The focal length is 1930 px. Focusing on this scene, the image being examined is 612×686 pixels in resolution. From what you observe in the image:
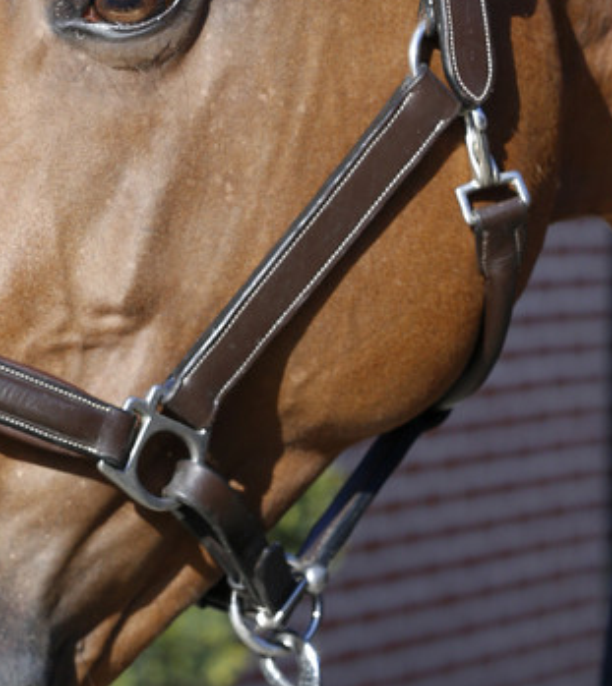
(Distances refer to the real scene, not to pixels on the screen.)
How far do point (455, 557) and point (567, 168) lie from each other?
4156 millimetres

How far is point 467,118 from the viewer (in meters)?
1.70

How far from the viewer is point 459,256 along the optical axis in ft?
5.73

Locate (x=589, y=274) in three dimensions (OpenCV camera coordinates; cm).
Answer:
(96, -24, 657)

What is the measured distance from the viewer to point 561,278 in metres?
6.42

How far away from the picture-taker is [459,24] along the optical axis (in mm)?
1676

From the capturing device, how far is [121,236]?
163 cm

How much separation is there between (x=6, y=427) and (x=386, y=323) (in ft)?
1.18

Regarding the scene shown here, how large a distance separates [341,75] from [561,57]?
0.25 m

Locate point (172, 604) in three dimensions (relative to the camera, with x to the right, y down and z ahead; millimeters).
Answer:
(-123, 239, 1797)

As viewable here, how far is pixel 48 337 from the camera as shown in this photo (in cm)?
163

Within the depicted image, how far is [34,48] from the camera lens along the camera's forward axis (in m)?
1.63

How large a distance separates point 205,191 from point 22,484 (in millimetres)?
297

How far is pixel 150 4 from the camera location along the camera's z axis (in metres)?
1.63

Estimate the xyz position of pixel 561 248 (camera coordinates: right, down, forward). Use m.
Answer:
(0.84, -0.31, 6.38)

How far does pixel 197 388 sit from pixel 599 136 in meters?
0.51

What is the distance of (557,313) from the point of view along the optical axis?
639 centimetres

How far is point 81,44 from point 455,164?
1.15 feet
